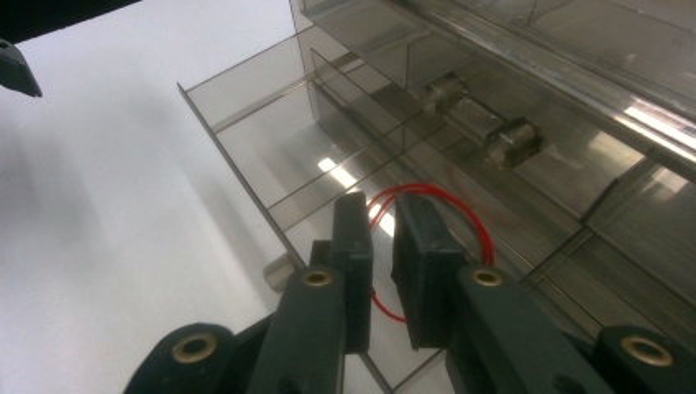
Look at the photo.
Q: What's the spatial distance between the point at <288, 23> and the point at <207, 316>, in millimetres?
A: 254 mm
Q: What is the distance between the camera and the point at <288, 23>, in millimetres?
A: 312 mm
Q: How far does the camera sit from the point at <120, 53>, in millimetres?
A: 305 mm
Q: Which one is farther, camera-wise: the point at <572, 169> or the point at <207, 316>?
A: the point at <207, 316>
Q: Which one is more distant from the lens: the point at <220, 360> or the point at <25, 330>?
A: the point at <25, 330>
Q: Can you measure the point at <572, 169> to the point at <120, 53>, in millimetres?
A: 351 mm
Q: So how far away from us is the point at <649, 160> in this picture, in millimetres?
A: 71 mm
